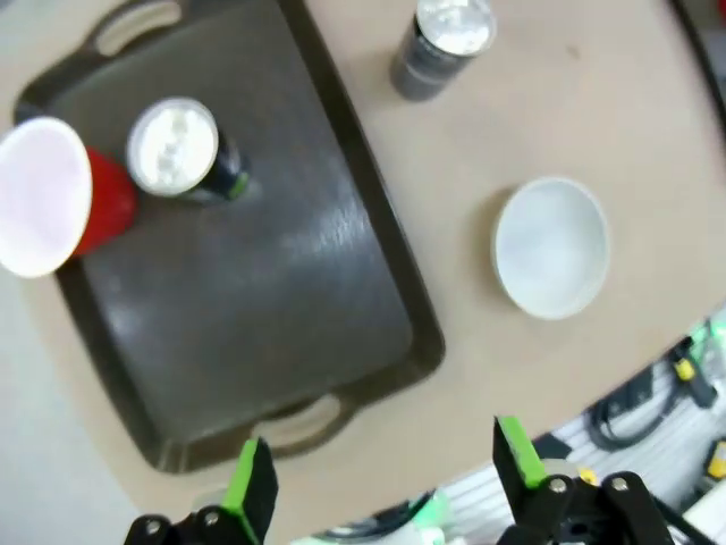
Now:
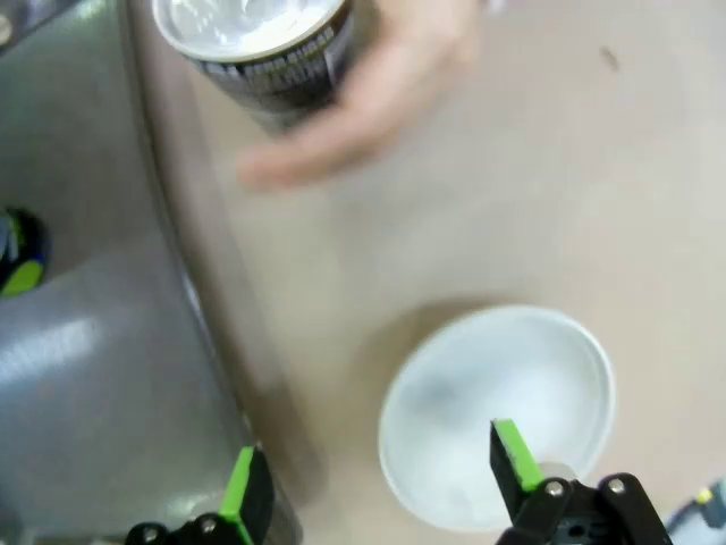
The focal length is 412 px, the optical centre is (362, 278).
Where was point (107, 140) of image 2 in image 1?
[293, 98]
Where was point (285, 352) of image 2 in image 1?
[420, 224]
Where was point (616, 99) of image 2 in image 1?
[580, 76]
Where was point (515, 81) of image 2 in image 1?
[526, 69]
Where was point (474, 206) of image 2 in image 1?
[513, 137]
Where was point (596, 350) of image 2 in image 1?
[590, 202]
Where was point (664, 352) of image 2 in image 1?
[629, 223]
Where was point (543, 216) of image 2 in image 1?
[548, 142]
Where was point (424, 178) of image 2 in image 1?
[486, 123]
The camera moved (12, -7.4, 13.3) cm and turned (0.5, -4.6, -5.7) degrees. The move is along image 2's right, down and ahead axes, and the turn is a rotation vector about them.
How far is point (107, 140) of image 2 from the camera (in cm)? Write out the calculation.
In image 1: (293, 98)
Lens distortion: too large to triangulate
Depth ≈ 18.2 cm
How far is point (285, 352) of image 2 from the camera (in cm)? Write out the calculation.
In image 1: (420, 224)
Lens distortion: small
Without the rotation = (420, 224) rotated by (-0.5, 4.6, 5.7) degrees = (459, 235)
Shift in x = 459 − 285 = 174 px
Pixels from centre = 459 − 362 = 97 px
Depth = (focal length × move right − pixels from centre × move ahead) / shift = (412 × 12 − 97 × 13.3) / 174 = (4944 − 1290.1) / 174 = 3653.9 / 174 = 21.0 cm
